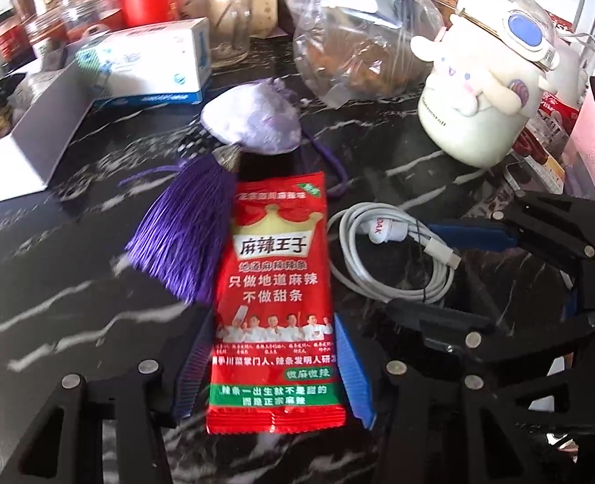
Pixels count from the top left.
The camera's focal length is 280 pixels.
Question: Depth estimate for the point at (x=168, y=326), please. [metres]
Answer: The estimated depth of the point at (x=168, y=326) from the camera is 0.136 metres.

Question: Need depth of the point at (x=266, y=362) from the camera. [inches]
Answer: The point at (x=266, y=362) has a depth from the camera of 4.0 inches.

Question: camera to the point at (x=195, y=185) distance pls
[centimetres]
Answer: The camera is separated from the point at (x=195, y=185) by 14.8 centimetres.

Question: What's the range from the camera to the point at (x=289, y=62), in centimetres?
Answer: The point at (x=289, y=62) sits 29.9 centimetres from the camera.

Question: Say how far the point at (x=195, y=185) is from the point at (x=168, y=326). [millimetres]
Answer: The point at (x=195, y=185) and the point at (x=168, y=326) are 81 millimetres apart.

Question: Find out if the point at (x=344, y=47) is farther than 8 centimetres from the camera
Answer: yes

